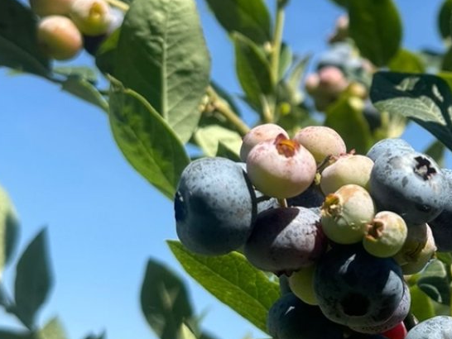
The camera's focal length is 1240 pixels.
Q1. For a two-finger grasp, how wide is the pink unripe berry at column 281, row 167 in centimetres? Return JSON.
A1. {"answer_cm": 1.1}

Q2. How wide is the ripe blue blueberry at column 213, row 206 from the gripper's point of view in centimetres? Return JSON.
A2. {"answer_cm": 1.5}

Q3. From the camera, how far is the green leaf at column 165, row 50 in centimetres? Return JSON.
A3. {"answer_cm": 26.4}

Q4. How far into the scene is the ripe blue blueberry at column 213, row 206, counting from the camera in centimetres? Return JSON.
A4. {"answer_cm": 19.4}

